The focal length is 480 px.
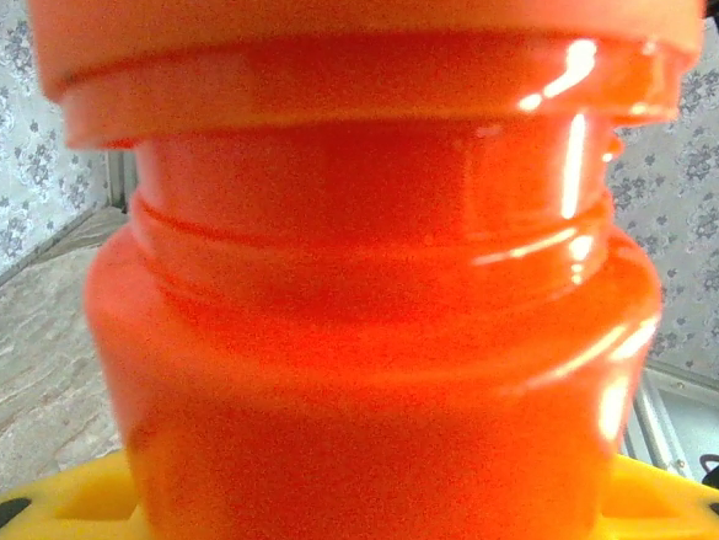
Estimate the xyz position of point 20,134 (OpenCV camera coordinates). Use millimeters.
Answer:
(-355, -141, 499)

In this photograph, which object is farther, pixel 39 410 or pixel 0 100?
pixel 0 100

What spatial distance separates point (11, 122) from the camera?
48.3 cm

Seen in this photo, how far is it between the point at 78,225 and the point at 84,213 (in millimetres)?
31

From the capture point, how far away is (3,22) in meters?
0.439

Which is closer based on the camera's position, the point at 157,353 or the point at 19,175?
the point at 157,353

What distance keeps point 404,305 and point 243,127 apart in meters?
0.022

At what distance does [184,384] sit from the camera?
0.046m

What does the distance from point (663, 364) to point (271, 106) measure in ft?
2.762

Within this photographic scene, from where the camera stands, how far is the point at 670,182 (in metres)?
0.574

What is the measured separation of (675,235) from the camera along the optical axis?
611 millimetres

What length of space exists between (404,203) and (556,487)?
0.034 m

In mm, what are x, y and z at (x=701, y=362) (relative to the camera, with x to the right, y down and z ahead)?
(512, 138, 716)

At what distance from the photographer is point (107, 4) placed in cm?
4.0

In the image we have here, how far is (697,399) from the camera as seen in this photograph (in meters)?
0.690

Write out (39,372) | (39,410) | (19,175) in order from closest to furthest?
(39,410) → (39,372) → (19,175)

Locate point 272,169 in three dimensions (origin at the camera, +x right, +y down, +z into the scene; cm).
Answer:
(-0.8, -0.9, 4.3)

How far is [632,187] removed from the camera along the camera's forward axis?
58.9 centimetres

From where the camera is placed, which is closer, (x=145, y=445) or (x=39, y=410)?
(x=145, y=445)

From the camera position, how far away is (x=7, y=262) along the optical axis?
537mm

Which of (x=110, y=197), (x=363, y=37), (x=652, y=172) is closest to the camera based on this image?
(x=363, y=37)

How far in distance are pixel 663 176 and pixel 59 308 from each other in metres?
0.706

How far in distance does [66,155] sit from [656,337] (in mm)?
843
